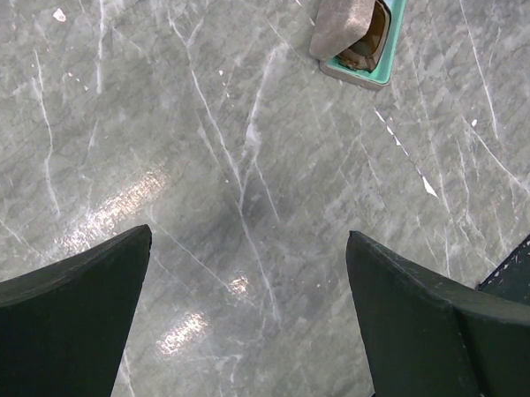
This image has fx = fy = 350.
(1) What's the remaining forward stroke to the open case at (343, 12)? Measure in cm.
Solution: 18.1
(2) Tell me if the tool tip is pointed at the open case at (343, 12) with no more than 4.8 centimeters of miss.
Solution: no
